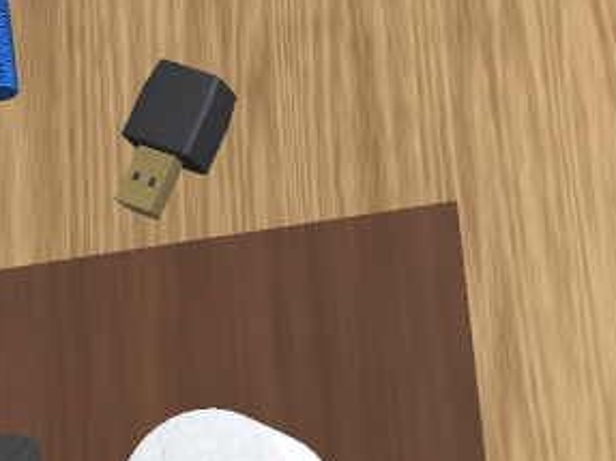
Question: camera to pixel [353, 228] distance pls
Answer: 26.6 centimeters

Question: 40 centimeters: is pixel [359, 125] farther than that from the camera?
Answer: no

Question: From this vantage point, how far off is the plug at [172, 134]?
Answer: 26.9 centimeters

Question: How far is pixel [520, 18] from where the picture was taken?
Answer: 27.0 centimeters

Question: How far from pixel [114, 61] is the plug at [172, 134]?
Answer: 3.2 centimeters

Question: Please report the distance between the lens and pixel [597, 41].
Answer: 26.5 centimeters

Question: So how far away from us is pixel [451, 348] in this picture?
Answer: 25.4 centimeters

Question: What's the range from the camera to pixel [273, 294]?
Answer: 26.6 centimeters

